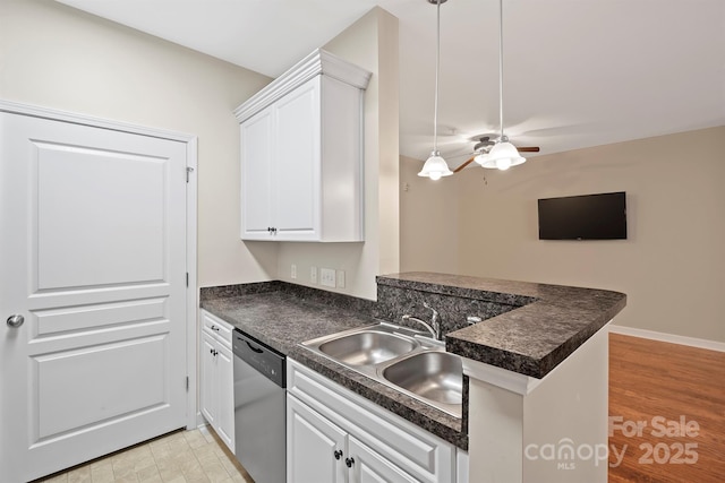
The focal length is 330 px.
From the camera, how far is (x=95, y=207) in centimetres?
195

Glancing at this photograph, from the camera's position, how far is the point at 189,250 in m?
2.29

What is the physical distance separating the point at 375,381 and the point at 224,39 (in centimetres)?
236

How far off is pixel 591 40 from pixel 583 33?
5.1 inches

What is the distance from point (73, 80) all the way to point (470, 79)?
2.79 m

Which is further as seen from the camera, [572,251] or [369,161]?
[572,251]

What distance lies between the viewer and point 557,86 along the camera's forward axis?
9.46 feet

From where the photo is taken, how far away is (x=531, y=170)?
533cm

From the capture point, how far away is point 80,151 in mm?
1910

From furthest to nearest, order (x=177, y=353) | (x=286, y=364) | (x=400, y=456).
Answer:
(x=177, y=353), (x=286, y=364), (x=400, y=456)

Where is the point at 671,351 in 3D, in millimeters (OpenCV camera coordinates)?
(3672, 1307, 3902)

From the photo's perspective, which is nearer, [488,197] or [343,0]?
[343,0]

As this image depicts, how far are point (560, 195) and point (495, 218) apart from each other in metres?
1.09

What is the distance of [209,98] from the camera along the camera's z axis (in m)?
2.40

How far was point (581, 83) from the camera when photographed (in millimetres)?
2816

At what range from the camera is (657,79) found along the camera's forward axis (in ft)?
9.02

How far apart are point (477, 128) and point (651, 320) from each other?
11.2 ft

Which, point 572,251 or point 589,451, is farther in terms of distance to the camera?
point 572,251

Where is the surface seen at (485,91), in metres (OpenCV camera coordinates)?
(1.12, -1.38, 3.00)

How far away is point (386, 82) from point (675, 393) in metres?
3.63

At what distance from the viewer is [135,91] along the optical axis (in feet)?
6.88

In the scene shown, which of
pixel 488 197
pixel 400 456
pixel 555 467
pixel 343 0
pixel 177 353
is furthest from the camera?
pixel 488 197

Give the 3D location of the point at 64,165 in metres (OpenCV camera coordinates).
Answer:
(-1.69, -0.43, 1.86)
